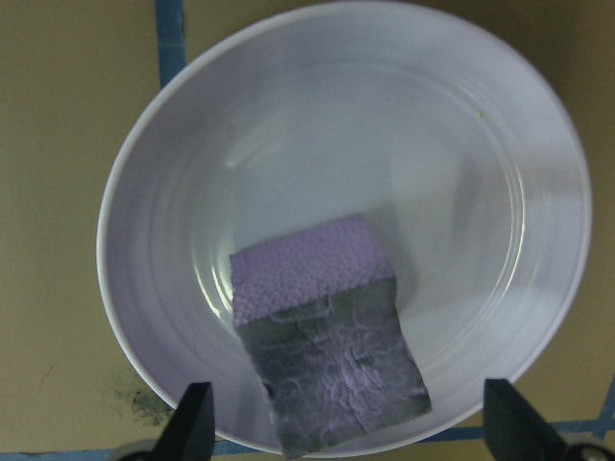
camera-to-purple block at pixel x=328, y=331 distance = 6 in.
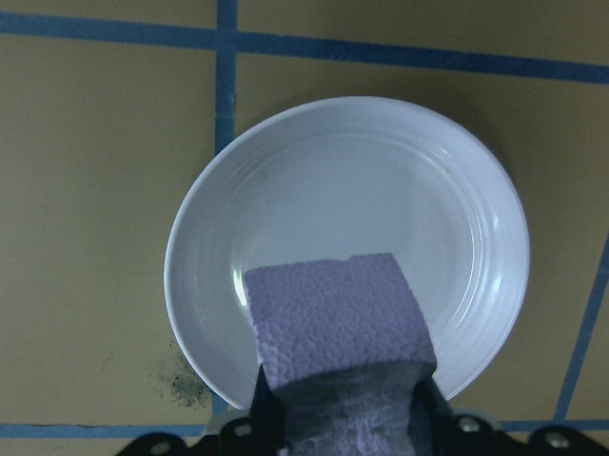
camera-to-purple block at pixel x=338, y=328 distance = 6 in.
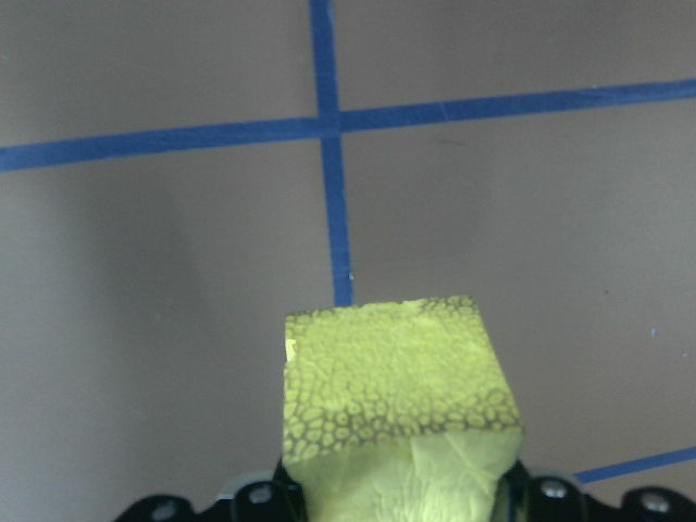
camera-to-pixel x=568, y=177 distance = 10 in.
